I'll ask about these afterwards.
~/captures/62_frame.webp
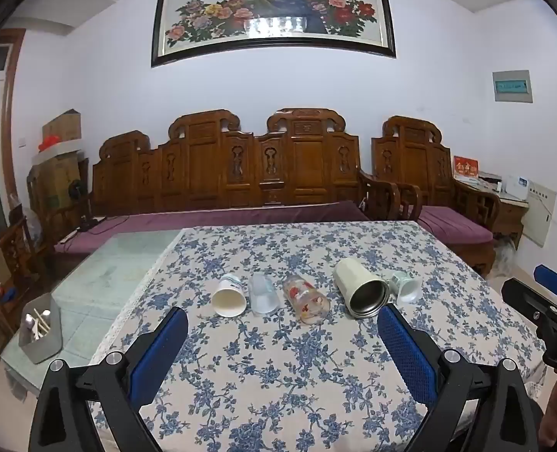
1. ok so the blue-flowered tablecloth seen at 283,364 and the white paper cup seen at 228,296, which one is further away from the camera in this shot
white paper cup
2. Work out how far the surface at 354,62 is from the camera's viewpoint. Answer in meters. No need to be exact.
1.3
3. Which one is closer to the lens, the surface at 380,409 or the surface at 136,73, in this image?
surface at 380,409
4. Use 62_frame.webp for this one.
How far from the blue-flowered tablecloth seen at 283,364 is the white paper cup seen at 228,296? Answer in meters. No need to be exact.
0.2
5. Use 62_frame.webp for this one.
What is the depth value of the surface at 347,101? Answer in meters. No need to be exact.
1.4
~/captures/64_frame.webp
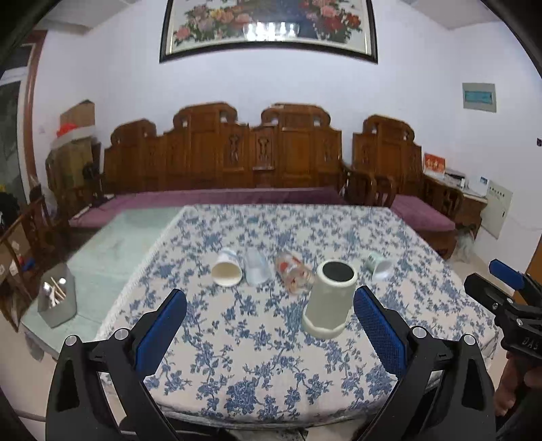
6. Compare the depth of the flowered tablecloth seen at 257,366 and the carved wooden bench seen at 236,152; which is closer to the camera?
flowered tablecloth
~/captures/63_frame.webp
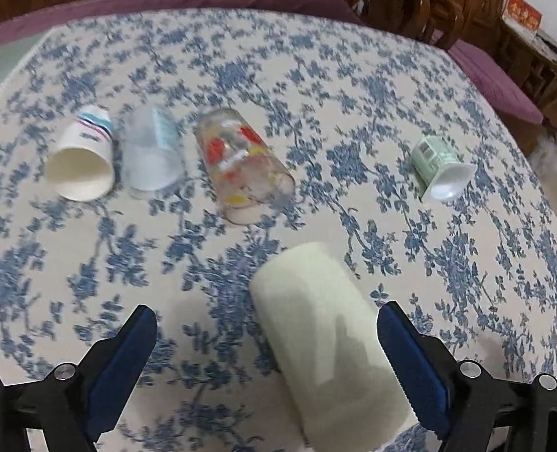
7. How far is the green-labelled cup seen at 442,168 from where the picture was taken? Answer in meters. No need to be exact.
0.3
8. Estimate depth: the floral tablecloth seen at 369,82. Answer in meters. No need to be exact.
0.5
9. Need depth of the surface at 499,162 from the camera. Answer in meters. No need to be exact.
0.4
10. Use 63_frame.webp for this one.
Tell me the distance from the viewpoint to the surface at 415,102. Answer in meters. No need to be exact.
0.5
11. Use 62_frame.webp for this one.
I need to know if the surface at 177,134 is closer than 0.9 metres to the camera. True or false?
false
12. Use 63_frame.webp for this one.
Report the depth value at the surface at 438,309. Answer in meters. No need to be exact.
0.3
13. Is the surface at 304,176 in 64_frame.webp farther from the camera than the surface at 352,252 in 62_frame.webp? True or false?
true
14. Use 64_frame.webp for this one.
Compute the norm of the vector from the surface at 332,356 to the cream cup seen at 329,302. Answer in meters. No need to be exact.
0.1
